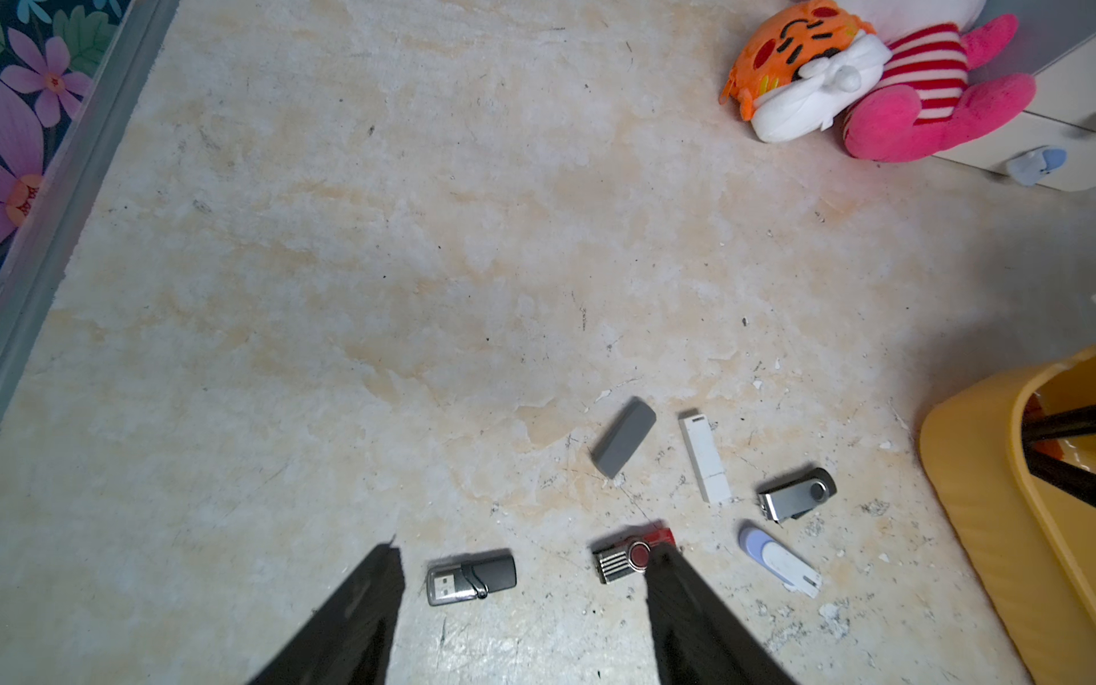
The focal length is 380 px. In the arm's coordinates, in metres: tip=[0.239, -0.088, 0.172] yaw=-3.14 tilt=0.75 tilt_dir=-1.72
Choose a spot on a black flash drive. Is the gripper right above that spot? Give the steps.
Black flash drive: pixel (466, 581)
Where the gripper would land: (498, 495)
Gap right in the image ≈ -0.018 m
Gap up in the image ≈ -0.045 m
Image right, in the arm's axes = (cos(yaw), sin(yaw)) = (cos(-3.14), sin(-3.14)) = (-1.000, -0.002)
Image up, in the arm's axes = (-sin(yaw), cos(yaw)) = (0.002, -1.000)
Move = gap right × image right + gap up × image up = -0.018 × (-1.000, -0.002) + (-0.045) × (0.002, -1.000) = (0.018, 0.045) m
Target = tip + move = (0.239, -0.088) + (0.018, 0.045) = (0.257, -0.043) m
Length of the move = √(0.018² + 0.045²) = 0.048 m
Lined up (within 0.02 m)? 0.048 ≥ 0.02, so no
